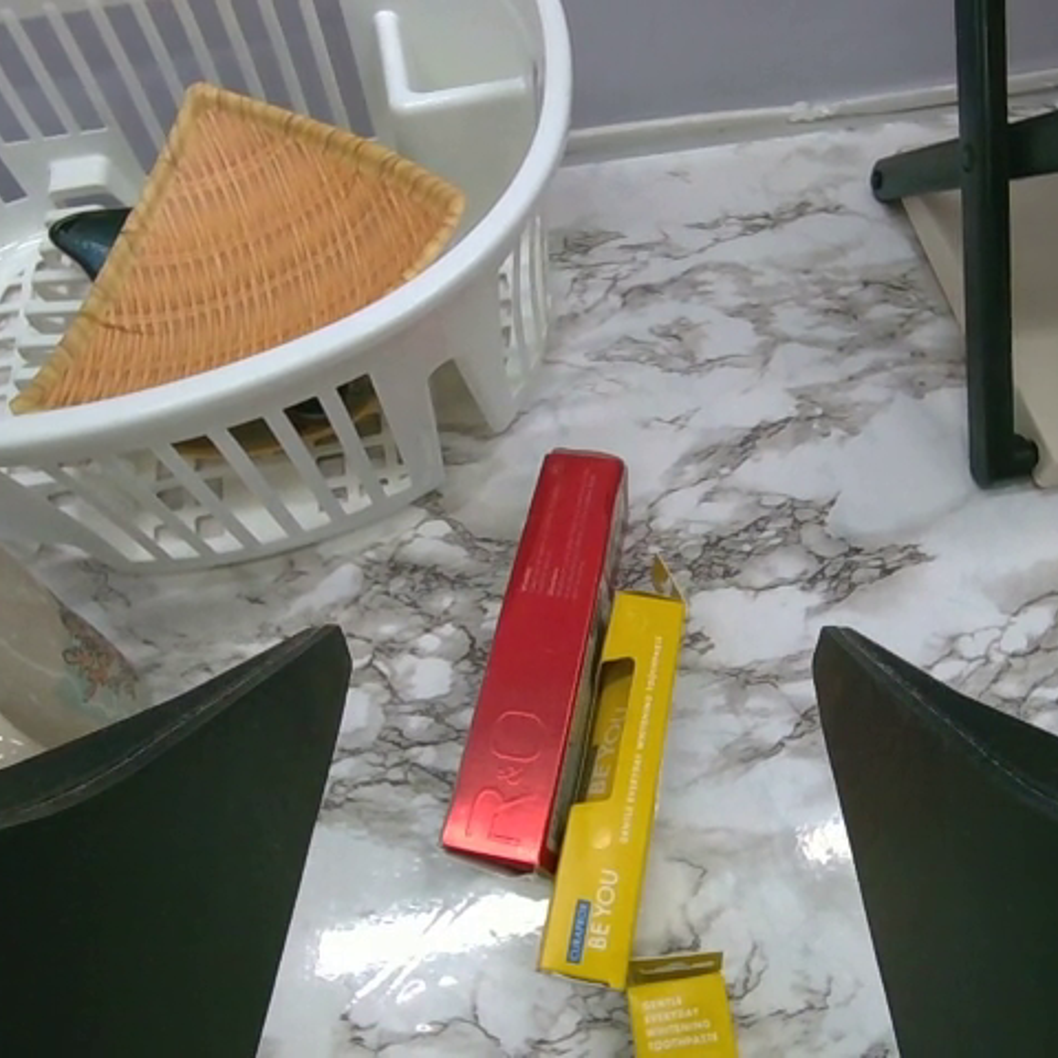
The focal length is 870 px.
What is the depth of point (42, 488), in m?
0.36
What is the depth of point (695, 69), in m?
0.58
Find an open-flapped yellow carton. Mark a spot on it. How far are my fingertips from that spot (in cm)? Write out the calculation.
Where the fingertips would meet: at (570, 648), depth ≈ 14.9 cm
Open-flapped yellow carton: at (620, 794), depth ≈ 34.8 cm
Forward = object depth - fingertip depth = 34.8 - 14.9 = 19.9 cm
Right of the fingertips ≈ 1.2 cm
Down from the fingertips ≈ 8.4 cm
Straight-line distance = sqrt(forward^2 + right^2 + down^2) = sqrt(19.9^2 + 1.2^2 + 8.4^2) = 21.6 cm
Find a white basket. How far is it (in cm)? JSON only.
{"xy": [481, 133], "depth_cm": 46.9}
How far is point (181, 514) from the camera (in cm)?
41.3
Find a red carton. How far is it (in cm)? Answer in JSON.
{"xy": [541, 662], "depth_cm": 36.5}
